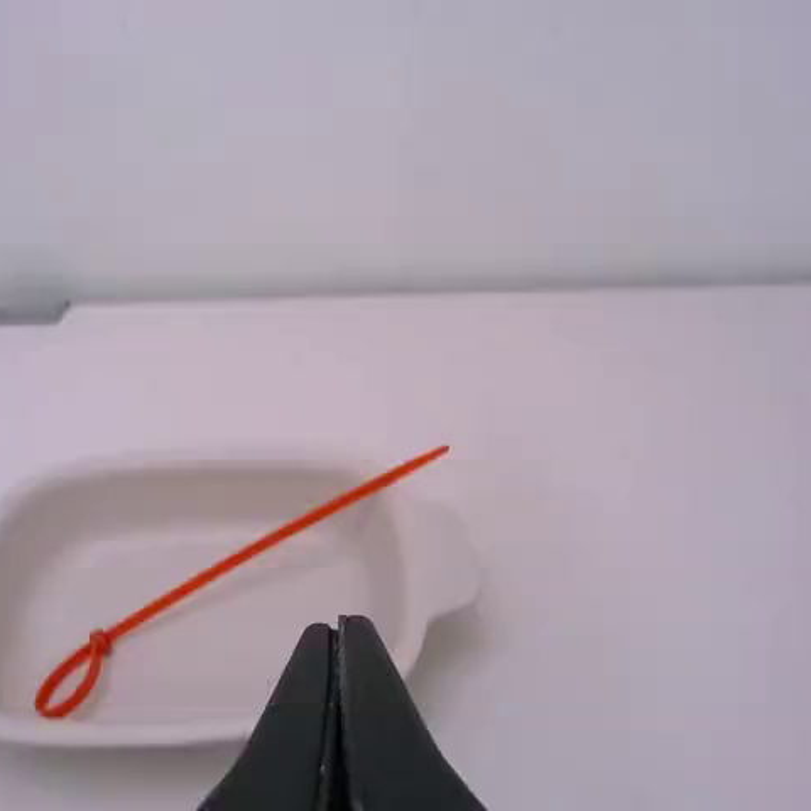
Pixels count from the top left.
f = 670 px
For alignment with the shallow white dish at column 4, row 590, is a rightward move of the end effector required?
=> no
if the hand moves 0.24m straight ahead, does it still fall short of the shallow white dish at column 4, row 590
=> no
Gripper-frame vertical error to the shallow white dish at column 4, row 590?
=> down: 0.125m
